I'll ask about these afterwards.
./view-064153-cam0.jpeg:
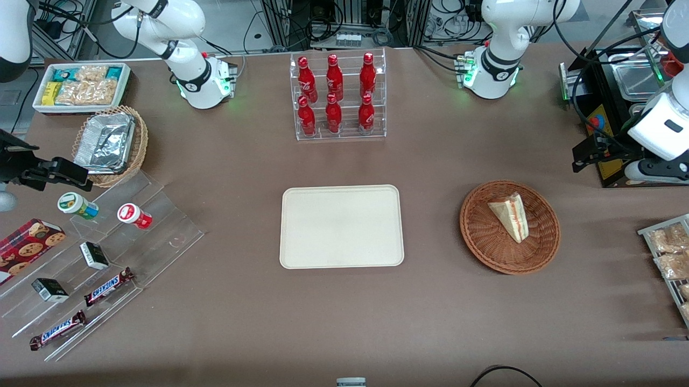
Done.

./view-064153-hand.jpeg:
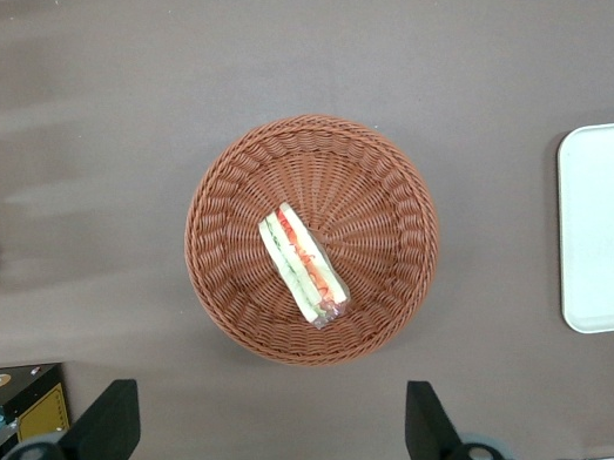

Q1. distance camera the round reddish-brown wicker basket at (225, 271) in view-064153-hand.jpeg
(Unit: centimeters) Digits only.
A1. 57.0

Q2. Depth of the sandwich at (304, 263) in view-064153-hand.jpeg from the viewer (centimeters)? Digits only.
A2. 49.3

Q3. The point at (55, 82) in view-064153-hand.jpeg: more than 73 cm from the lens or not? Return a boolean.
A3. False

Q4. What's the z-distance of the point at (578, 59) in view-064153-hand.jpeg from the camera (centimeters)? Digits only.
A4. 55.8

